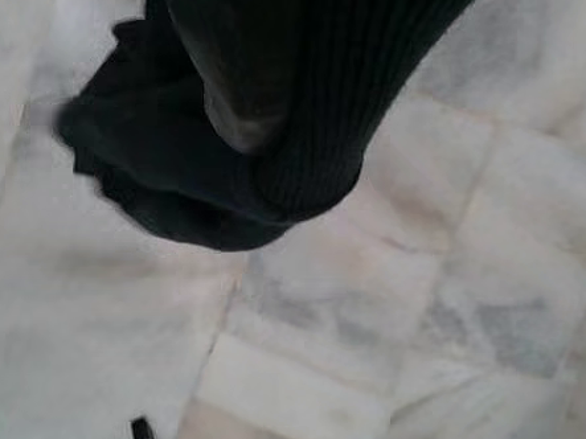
Q: dist point x=15, y=314 to point x=114, y=239? Measure in cm. Number only.
A: 15.8
Q: camera to point x=11, y=362 distance pls
Measure in cm. Number only.
A: 65.4
Q: Less than 40 centimeters between the lens and point x=114, y=239? Answer yes or no.
A: No.
Q: closest to cam between point x=385, y=311 and point x=15, y=314?
A: point x=15, y=314
Q: what depth is point x=373, y=179 at
Measure in cm. Number only.
A: 67.4
Q: what depth is point x=570, y=324 at
Measure in cm. Number only.
A: 80.5
Q: Say the depth of point x=462, y=165. Measure in cm. Number only.
A: 69.1
